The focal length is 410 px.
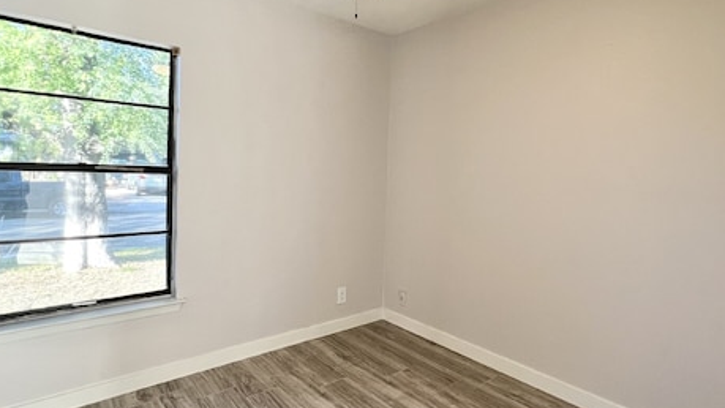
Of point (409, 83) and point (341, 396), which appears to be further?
point (409, 83)

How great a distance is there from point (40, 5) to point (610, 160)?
3.06 m

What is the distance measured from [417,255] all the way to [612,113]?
178 cm

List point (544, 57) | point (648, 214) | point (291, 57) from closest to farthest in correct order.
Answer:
point (648, 214)
point (544, 57)
point (291, 57)

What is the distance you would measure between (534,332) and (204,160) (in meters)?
2.36

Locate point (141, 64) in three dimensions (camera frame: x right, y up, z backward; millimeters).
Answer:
(-1291, 828, -2458)

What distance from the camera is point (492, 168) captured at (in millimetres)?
2792

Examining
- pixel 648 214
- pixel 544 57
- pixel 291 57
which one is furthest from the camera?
pixel 291 57

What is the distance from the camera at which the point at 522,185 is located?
2614mm

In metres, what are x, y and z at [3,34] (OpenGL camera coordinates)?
(-1.75, 0.84, -2.08)

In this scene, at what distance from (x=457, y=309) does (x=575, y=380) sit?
907mm

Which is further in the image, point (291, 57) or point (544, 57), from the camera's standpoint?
point (291, 57)

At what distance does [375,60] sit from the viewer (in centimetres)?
343

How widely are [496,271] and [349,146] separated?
1500 mm

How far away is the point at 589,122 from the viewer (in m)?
2.25

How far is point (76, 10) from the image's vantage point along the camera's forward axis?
2182mm

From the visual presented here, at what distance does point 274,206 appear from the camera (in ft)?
9.81

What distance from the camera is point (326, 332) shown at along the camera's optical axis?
3.35 m

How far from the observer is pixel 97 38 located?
91.1 inches

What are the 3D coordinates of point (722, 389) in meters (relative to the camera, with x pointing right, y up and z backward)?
(1.66, -0.85, -1.84)

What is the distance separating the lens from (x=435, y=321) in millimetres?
3246

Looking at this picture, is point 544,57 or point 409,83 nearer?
point 544,57

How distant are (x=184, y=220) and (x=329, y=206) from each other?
109 centimetres
